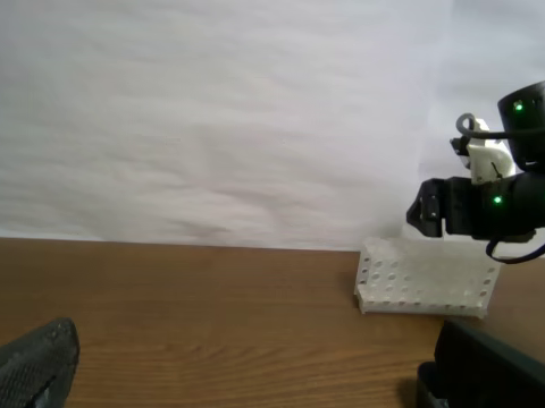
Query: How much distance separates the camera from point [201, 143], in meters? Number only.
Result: 0.608
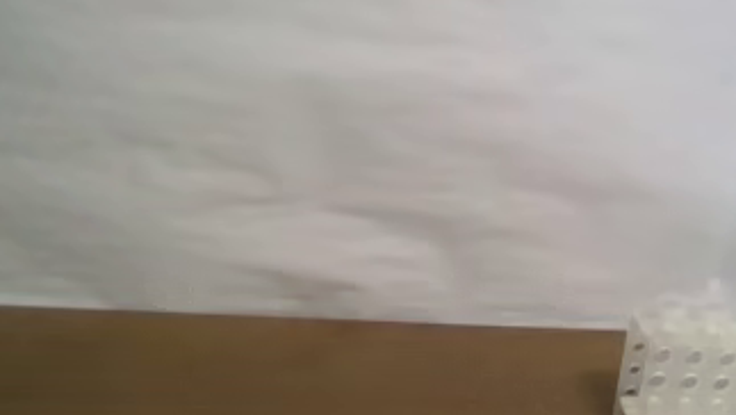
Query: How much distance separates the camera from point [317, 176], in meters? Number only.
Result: 0.639
